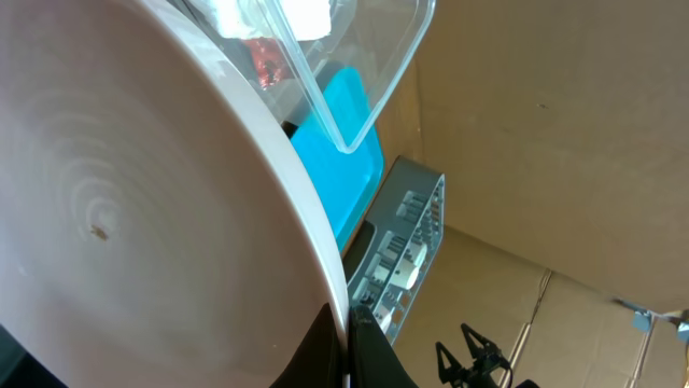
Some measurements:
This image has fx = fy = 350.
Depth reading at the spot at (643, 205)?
around 66.9 centimetres
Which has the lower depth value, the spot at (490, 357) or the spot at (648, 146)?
the spot at (648, 146)
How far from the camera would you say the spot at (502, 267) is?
around 124.7 centimetres
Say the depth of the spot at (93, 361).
around 14.7 centimetres
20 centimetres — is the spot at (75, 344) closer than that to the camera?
yes
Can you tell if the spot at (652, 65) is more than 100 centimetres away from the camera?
no
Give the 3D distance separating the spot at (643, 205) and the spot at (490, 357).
around 42.8 centimetres
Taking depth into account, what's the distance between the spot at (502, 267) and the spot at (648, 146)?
around 78.3 centimetres
